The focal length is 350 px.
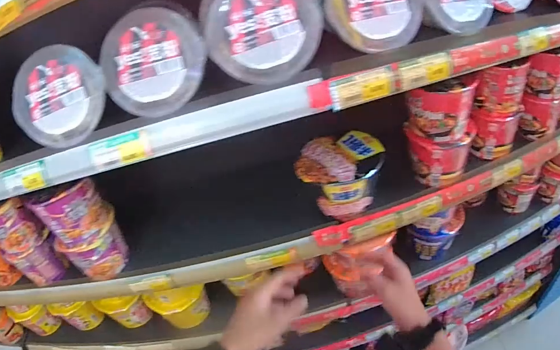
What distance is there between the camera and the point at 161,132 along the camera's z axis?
425 mm

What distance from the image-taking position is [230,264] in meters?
0.601

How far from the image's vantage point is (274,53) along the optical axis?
437 mm

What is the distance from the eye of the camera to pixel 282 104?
1.412ft

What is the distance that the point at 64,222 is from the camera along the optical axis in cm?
48.4

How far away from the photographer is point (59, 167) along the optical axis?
0.414 metres

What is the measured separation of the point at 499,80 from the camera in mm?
529

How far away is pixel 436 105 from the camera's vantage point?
50.9cm
